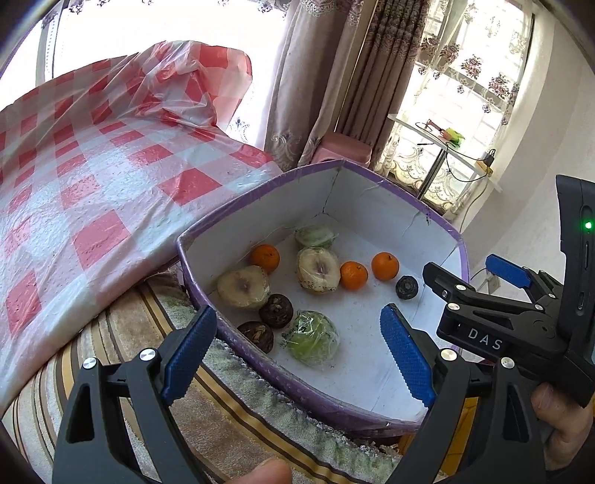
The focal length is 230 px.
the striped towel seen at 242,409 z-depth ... 4.2 inches
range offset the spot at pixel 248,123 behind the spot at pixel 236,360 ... 34.2 inches
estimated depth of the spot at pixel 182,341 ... 2.9 inches
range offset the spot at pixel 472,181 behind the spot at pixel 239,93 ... 36.2 inches
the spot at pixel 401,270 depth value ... 14.7 inches
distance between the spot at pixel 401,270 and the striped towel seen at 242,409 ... 13.5 inches
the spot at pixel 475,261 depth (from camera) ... 45.1 inches
